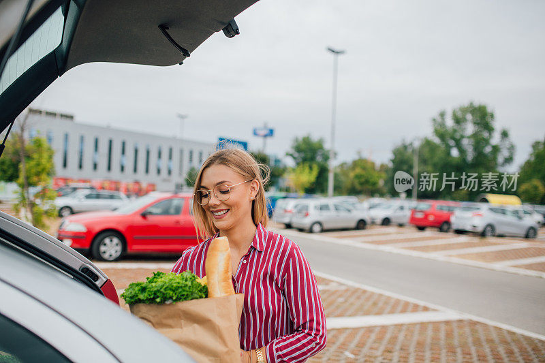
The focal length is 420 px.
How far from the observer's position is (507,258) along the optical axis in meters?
13.8

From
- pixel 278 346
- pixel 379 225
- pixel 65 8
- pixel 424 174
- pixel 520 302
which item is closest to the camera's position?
pixel 65 8

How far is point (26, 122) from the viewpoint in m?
10.9

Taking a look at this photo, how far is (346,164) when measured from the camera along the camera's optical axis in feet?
241

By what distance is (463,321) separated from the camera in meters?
6.47

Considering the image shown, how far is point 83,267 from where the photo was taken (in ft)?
4.90

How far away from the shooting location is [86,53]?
55.9 inches

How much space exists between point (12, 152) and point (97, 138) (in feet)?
205

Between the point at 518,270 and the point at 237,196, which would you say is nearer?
the point at 237,196

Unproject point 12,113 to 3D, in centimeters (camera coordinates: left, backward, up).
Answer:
(77, -125, 20)

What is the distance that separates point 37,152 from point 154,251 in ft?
14.7

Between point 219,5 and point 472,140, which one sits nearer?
point 219,5

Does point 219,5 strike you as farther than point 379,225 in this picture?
No

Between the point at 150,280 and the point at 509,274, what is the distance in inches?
481

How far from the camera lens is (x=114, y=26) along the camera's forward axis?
4.22 feet

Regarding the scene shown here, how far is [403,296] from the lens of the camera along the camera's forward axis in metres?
7.96

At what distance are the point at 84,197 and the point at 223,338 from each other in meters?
25.9

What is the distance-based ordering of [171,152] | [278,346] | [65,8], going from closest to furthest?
[65,8]
[278,346]
[171,152]

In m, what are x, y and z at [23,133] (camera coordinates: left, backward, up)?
(6.48, -10.91, 1.24)

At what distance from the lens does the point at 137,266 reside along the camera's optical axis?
29.7 ft

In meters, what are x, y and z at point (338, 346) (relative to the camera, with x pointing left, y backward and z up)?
(-0.80, -5.07, -2.00)

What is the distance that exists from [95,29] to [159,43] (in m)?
0.24

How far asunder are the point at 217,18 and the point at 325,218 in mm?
18871
